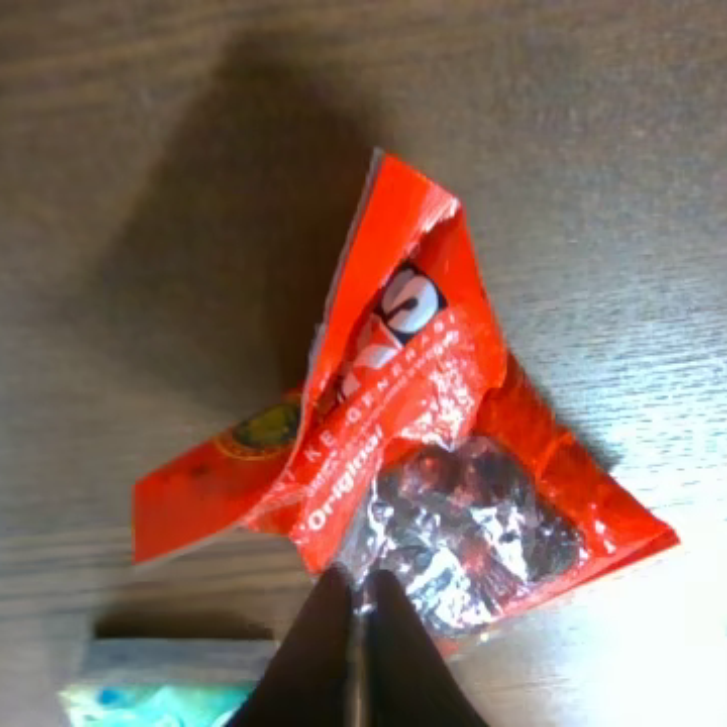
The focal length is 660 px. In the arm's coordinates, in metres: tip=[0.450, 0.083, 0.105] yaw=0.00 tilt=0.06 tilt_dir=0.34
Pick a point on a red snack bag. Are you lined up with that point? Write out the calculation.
Red snack bag: at (412, 467)
Going straight down, the gripper lands at: (342, 410)
Gap right in the image ≈ 0.018 m
Gap up in the image ≈ -0.022 m
Image right, in the arm's axes = (cos(yaw), sin(yaw)) = (cos(0.00), sin(0.00)) = (1.000, 0.000)
Image up, in the arm's axes = (-sin(yaw), cos(yaw)) = (0.000, 1.000)
Move = gap right · image right + gap up · image up = 0.018 · (1.000, 0.000) + (-0.022) · (0.000, 1.000) = (0.018, -0.022) m
Goal = tip + move = (0.450, 0.083) + (0.018, -0.022) = (0.468, 0.061) m
Length of the move = √(0.018² + (-0.022)²) = 0.028 m
Lined up (within 0.02 m)? 0.028 ≥ 0.02, so no
